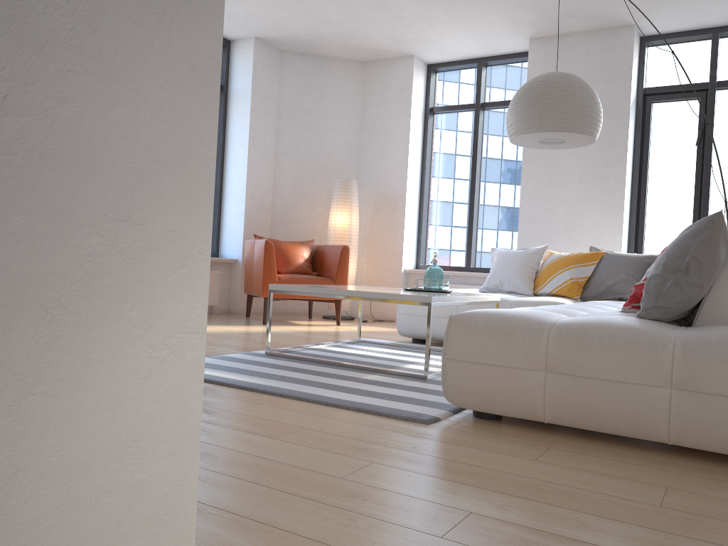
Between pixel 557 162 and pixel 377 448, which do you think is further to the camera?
pixel 557 162

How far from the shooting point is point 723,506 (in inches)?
65.0

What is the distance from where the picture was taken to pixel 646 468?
1.95 metres

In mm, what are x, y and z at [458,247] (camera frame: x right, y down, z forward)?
(1083, -290, 7250)

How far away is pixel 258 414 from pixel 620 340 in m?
1.33

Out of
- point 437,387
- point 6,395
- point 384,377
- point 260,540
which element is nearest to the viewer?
point 6,395

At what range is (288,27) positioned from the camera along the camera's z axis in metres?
6.46

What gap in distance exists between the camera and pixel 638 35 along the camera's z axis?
611 cm

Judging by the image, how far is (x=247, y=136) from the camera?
22.3 ft

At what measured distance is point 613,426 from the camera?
2178mm

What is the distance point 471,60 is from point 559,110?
11.8 feet

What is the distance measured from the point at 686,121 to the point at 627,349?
4820mm

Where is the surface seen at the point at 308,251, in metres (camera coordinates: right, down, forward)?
(-0.57, -0.22, 6.46)

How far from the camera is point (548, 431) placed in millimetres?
2354

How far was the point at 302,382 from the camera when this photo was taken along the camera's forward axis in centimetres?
300

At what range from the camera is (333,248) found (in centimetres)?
632

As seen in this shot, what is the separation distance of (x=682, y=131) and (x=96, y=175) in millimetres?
6504

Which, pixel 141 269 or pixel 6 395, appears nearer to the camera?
pixel 6 395

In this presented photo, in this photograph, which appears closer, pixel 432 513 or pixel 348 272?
pixel 432 513

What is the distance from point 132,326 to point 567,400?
1870 millimetres

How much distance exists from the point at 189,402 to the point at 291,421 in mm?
1555

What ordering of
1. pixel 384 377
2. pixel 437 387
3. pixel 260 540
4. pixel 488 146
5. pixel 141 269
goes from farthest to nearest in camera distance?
pixel 488 146
pixel 384 377
pixel 437 387
pixel 260 540
pixel 141 269

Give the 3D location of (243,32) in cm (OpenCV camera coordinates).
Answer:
(-128, -255, 668)
